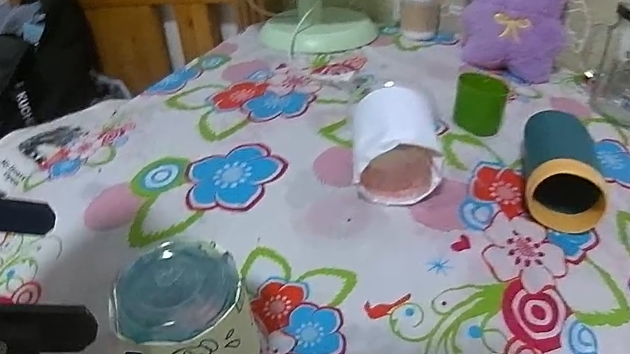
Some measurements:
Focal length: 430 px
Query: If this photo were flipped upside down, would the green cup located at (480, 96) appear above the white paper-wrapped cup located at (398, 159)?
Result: No
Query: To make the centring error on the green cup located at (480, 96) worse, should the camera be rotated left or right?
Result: Left
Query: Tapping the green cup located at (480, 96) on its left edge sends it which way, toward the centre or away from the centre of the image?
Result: Away from the centre
